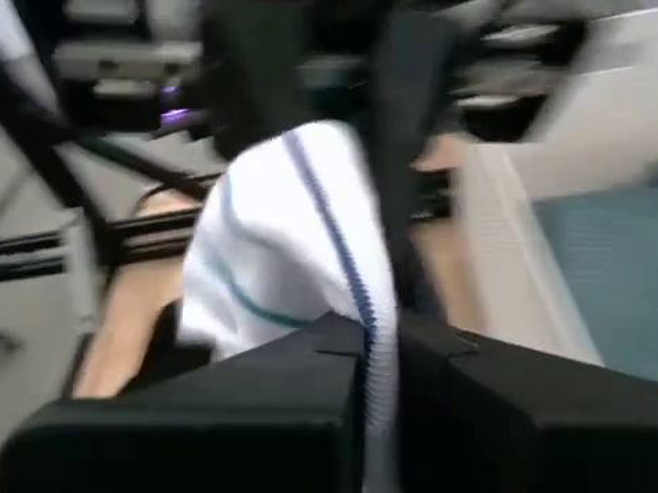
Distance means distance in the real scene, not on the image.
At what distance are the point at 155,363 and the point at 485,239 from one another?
336 mm

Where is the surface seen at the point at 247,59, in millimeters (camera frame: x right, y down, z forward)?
(-22, -50, 118)

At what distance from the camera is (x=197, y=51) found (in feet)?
0.448

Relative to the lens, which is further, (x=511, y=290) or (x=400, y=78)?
(x=511, y=290)

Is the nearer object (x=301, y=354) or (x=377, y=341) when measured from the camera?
(x=301, y=354)

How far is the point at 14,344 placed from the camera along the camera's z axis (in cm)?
164.8

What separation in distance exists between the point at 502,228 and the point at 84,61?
0.265 meters

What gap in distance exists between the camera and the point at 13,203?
97.86 inches

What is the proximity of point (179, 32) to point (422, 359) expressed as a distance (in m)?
0.128

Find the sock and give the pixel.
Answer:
(271,246)

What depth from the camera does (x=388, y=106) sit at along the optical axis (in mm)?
122

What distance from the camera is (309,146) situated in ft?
0.340

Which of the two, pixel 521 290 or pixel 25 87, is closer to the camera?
pixel 521 290

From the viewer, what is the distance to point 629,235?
39.4cm

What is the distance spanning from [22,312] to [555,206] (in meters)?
2.000

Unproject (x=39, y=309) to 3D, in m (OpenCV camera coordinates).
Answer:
(-1.159, 0.253, 1.765)

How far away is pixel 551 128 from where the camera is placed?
0.468 meters

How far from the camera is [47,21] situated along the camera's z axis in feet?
0.454
